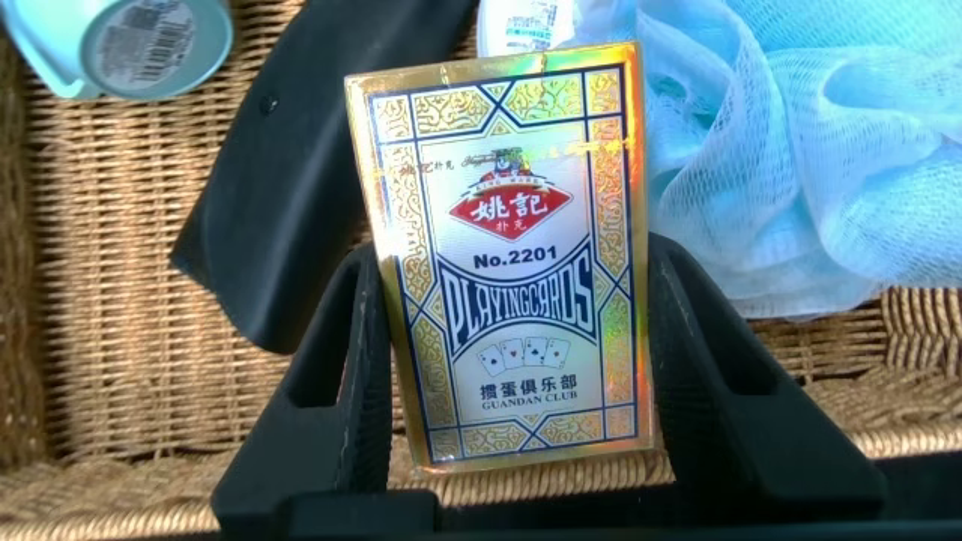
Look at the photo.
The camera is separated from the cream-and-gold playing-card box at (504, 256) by 10.0 centimeters.
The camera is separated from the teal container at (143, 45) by 18.1 centimeters.
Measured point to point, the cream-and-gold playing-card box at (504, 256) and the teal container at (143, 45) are 17.4 centimeters apart.
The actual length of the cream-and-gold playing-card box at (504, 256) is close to 9.0 centimeters.
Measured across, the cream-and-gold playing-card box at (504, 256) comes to 5.5 centimeters.
